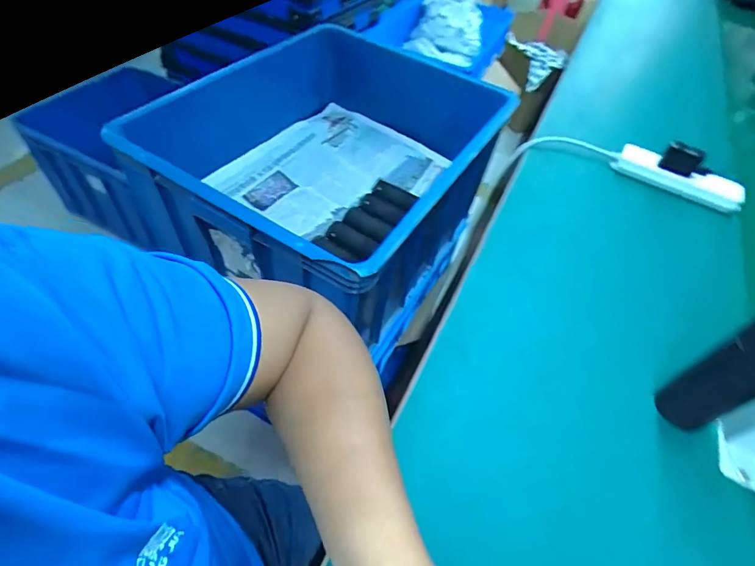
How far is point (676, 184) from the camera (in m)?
0.675
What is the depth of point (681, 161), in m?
0.664
